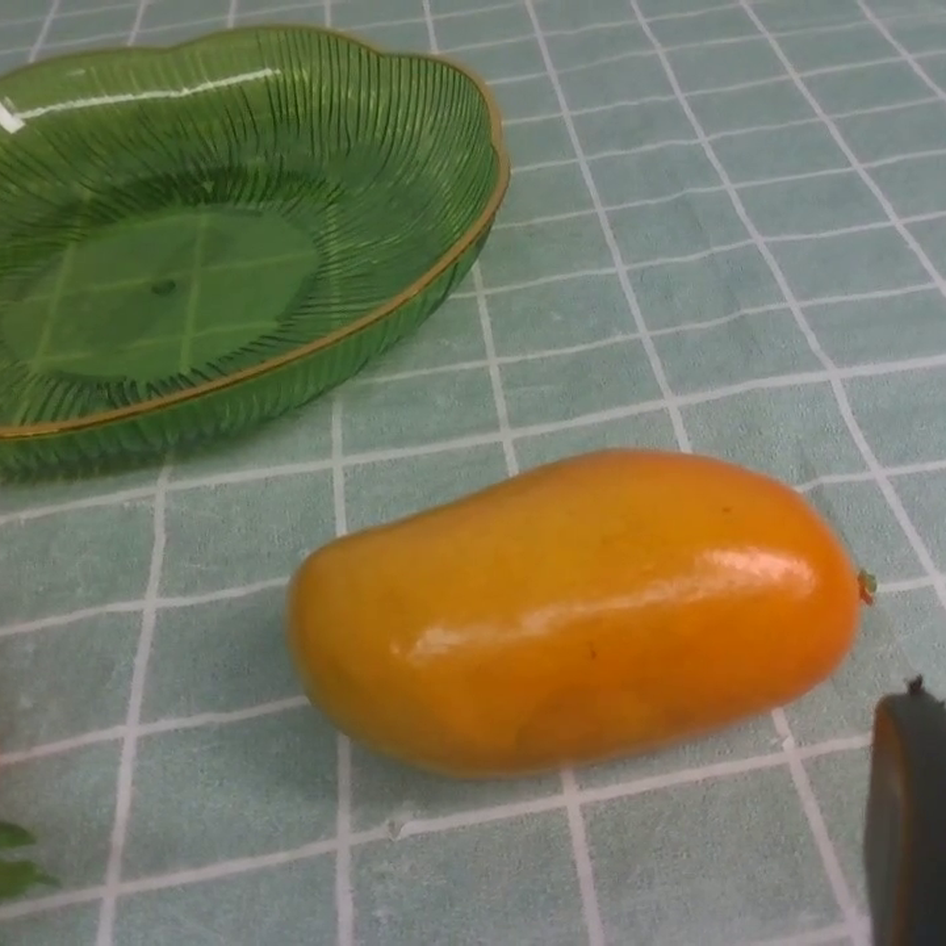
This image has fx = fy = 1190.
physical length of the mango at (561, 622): 112 millimeters
